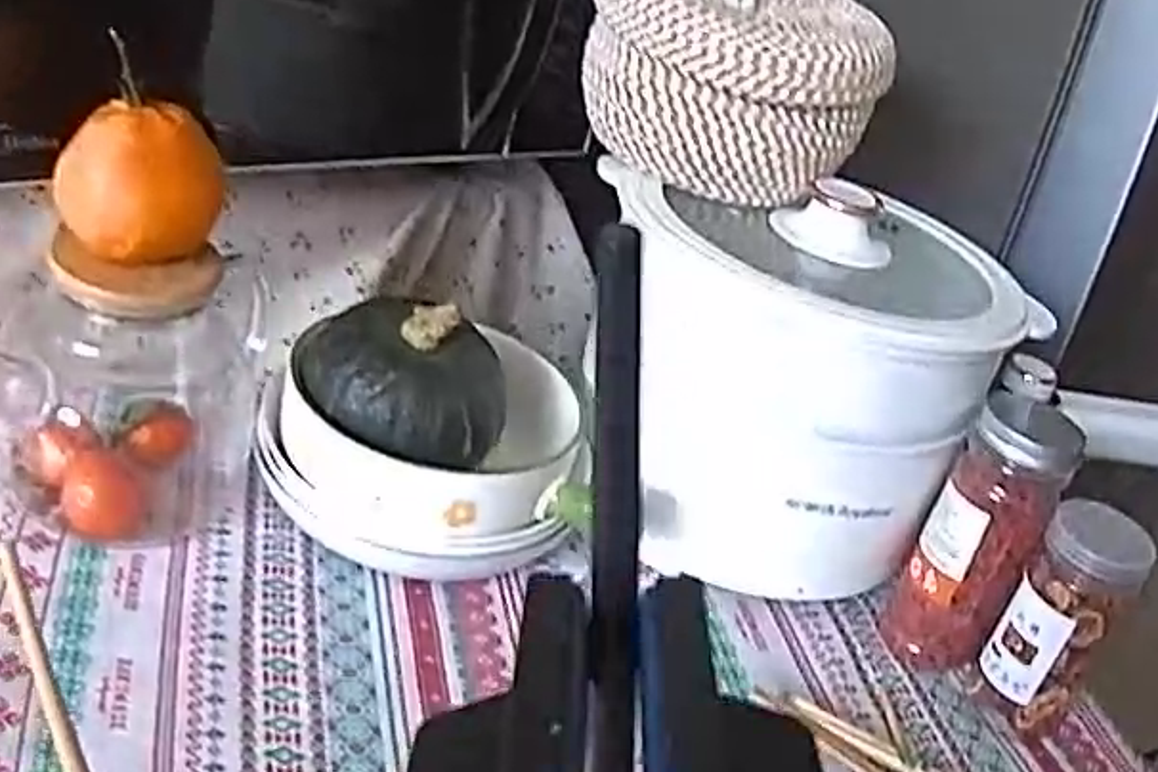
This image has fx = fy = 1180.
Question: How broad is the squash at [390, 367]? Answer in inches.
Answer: 4.1 in

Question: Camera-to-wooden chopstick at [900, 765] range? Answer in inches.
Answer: 20.3 in

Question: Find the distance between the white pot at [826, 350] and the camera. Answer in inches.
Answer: 21.3 in

